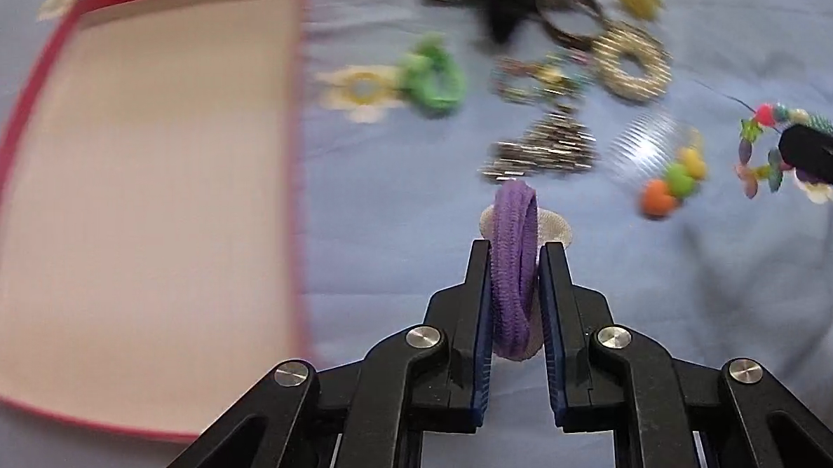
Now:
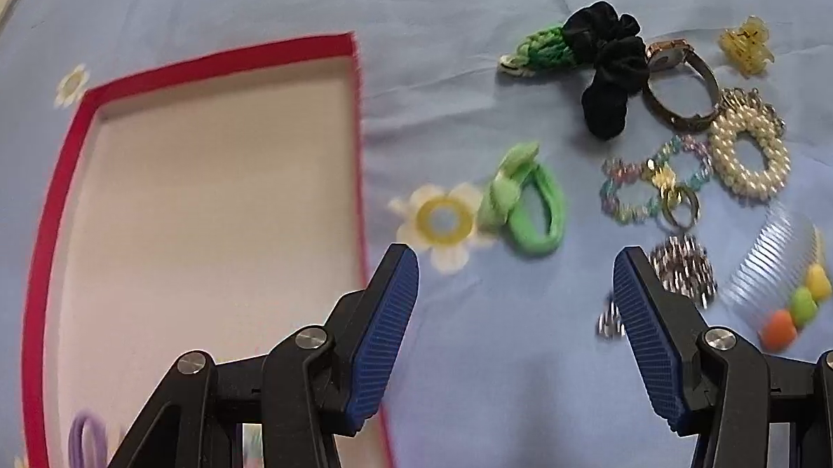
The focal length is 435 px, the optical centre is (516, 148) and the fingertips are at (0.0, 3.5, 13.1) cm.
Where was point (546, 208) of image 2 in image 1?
[447, 86]
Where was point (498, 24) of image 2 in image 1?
out of view
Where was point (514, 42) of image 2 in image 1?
out of view
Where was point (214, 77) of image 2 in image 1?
out of view
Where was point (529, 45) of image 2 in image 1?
out of view
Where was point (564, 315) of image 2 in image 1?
[455, 161]
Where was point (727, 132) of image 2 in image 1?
[612, 51]
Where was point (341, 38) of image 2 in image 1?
out of view
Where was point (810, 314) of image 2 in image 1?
[688, 189]
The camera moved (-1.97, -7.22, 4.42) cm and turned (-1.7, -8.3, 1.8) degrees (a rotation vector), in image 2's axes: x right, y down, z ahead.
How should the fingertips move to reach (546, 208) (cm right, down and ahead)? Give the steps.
In image 1: (447, 86)
Lens distortion: small
With the camera's turn undone = (447, 86) rotated by (1.7, 8.3, -1.8) degrees = (508, 75)
Parallax in y = 75 - 208 = -133 px
Pixels from centre = 75 - 148 = -73 px
Depth = (focal length · move down - pixels from centre · move ahead) / parallax = (435 · (-7.22) - (-73) · 4.42) / (-133) = (-3140.7 - (-322.66)) / (-133) = -2818.04 / (-133) = 21.2 cm
Right of the camera = (x - centre x) · depth / focal length = (546 - 516) · 21.2 / 435 = 1.5 cm
Down from the camera = (y - centre y) · depth / focal length = (208 - 148) · 21.2 / 435 = 2.9 cm
From the fingertips = (right, down, depth) - fingertips = (1.5, 2.9, 21.2) - (0.0, 3.5, 13.1) = (1.5, -0.6, 8.1) cm
Between the fingers? no
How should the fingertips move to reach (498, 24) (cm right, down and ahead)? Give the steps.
In image 1: out of view, so can't triangulate
Estimated depth ≈ 27.7 cm
Right of the camera ≈ -1.2 cm
Down from the camera ≈ -8.1 cm
From the fingertips = (right, down, depth) - fingertips = (-1.2, -8.1, 27.7) - (0.0, 3.5, 13.1) = (-1.2, -11.6, 14.6) cm
Between the fingers? no
